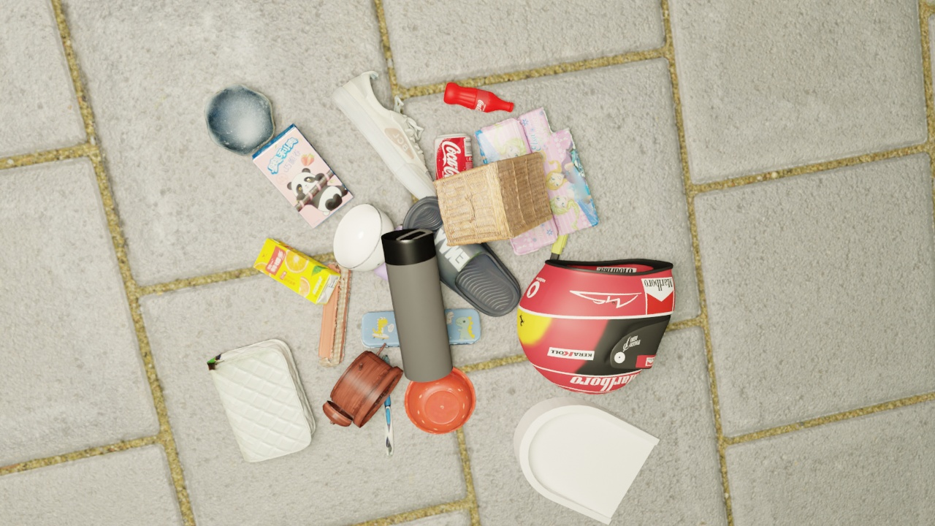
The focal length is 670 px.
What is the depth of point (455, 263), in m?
1.085
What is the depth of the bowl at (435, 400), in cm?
119.5
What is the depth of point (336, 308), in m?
1.131
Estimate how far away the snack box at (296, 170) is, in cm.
109.6
